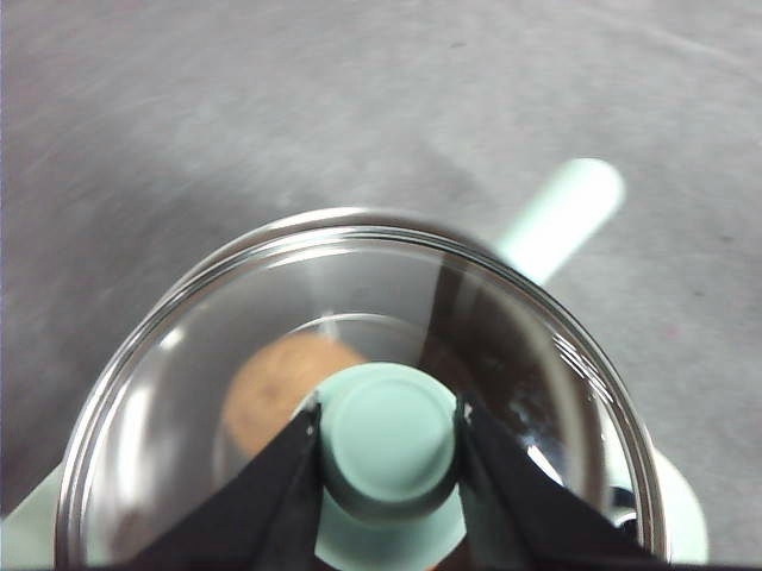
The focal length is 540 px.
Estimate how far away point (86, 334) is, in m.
0.303
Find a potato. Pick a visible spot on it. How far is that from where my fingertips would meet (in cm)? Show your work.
Where the fingertips would meet: at (394, 415), depth ≈ 12.3 cm
Potato: at (278, 382), depth ≈ 17.5 cm
Forward = object depth - fingertip depth = 17.5 - 12.3 = 5.2 cm
Right of the fingertips ≈ -3.7 cm
Down from the fingertips ≈ 0.2 cm
Distance = √(forward² + right² + down²) = √(5.2² + (-3.7)² + 0.2²) = 6.4 cm
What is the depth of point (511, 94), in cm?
40.4
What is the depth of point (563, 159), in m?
0.389
